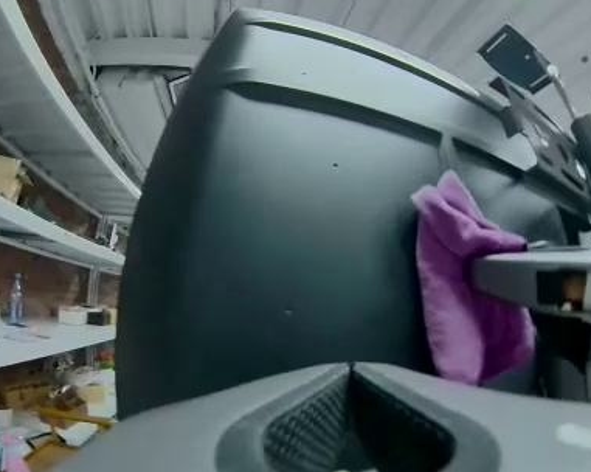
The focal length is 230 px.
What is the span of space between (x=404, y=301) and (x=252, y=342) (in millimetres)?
113

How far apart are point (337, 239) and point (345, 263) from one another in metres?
0.02

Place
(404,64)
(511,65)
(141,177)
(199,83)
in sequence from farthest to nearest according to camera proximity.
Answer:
(141,177), (511,65), (404,64), (199,83)

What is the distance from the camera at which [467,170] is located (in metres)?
0.23

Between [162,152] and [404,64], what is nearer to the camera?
[162,152]

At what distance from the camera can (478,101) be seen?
29.5cm

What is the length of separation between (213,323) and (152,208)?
0.318ft

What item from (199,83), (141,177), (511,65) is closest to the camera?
(199,83)

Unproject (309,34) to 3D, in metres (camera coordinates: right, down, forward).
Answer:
(0.007, -0.265, 0.261)

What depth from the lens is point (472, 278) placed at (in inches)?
5.40

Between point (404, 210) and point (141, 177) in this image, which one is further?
point (141, 177)

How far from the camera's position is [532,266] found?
3.42 inches

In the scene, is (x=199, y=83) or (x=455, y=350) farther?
(x=199, y=83)

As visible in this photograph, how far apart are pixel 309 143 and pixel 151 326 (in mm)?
180

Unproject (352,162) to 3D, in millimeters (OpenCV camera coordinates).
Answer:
(48, -65, 196)

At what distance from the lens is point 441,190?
0.561 feet

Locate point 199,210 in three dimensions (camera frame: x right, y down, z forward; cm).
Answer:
(-6.8, -1.8, 16.4)

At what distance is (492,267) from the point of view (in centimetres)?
11.7

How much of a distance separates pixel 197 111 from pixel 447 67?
6.351 feet

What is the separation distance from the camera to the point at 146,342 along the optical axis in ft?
0.43

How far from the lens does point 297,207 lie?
0.17 meters

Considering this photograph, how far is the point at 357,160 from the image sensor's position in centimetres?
19.7
